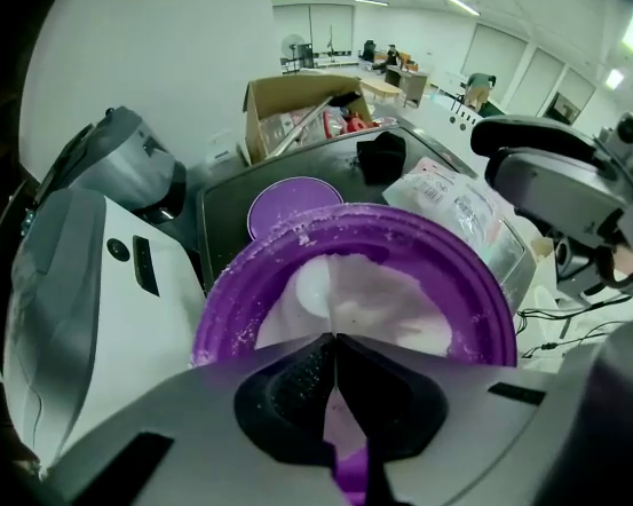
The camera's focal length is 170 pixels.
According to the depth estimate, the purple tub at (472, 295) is 3.3 in from the camera.
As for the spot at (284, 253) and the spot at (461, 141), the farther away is the spot at (461, 141).
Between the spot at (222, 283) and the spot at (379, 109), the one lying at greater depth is the spot at (379, 109).
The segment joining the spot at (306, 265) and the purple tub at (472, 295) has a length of 4.7 in.
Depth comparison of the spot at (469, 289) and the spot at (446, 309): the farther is the spot at (446, 309).
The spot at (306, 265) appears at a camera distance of 5.4 in.
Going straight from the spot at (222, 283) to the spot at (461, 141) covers 117.0 in.
